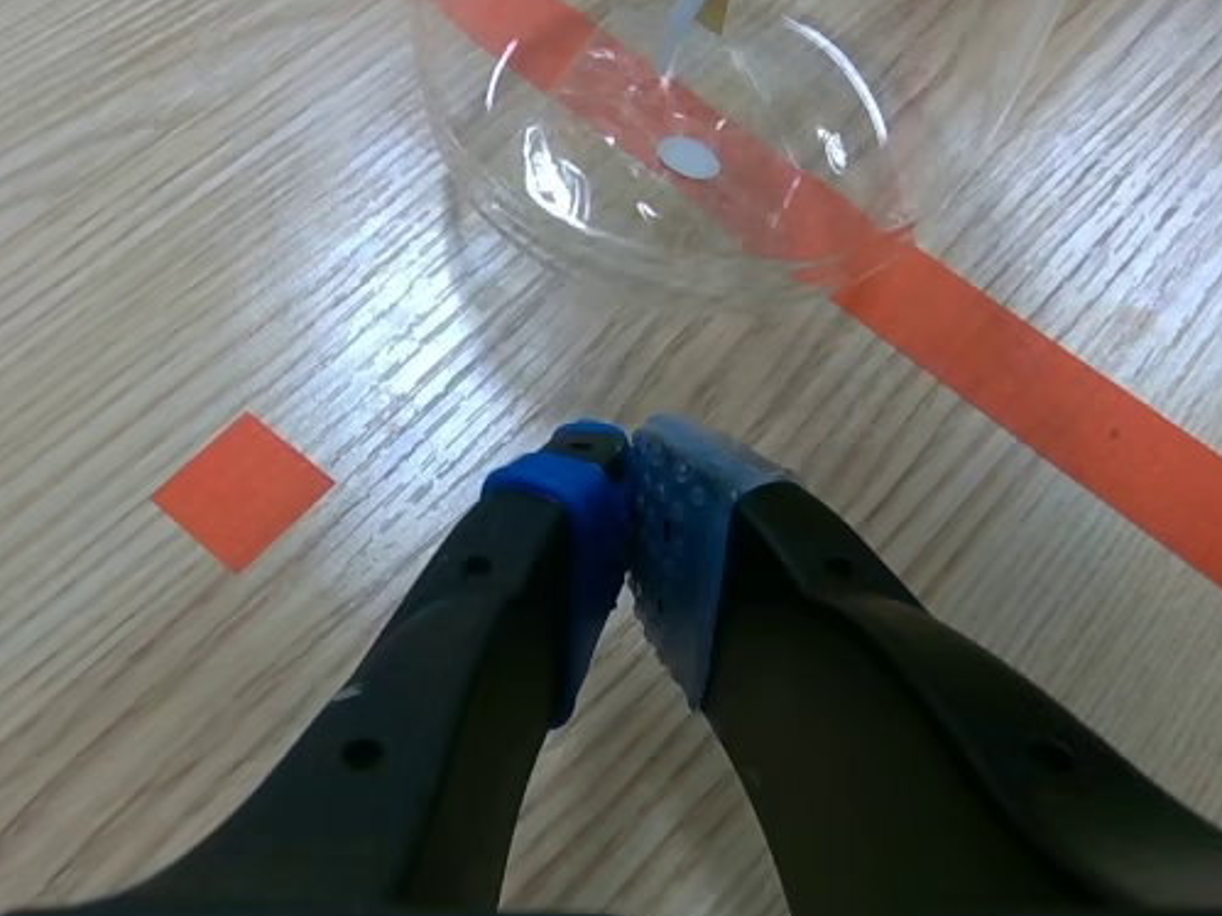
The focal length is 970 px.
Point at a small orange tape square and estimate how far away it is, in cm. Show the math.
Position in the image: (243, 491)
Edge pixels: (196, 537), (288, 445)
Apparent size = √((288 - 196)² + (537 - 445)²) = 130 px
Physical size ≈ 1.9 cm
Depth = focal length × physical size / apparent size = 970 × 1.9 / 130 = 14.2 cm
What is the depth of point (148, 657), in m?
0.135
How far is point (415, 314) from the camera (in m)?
0.161
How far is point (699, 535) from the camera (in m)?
0.102
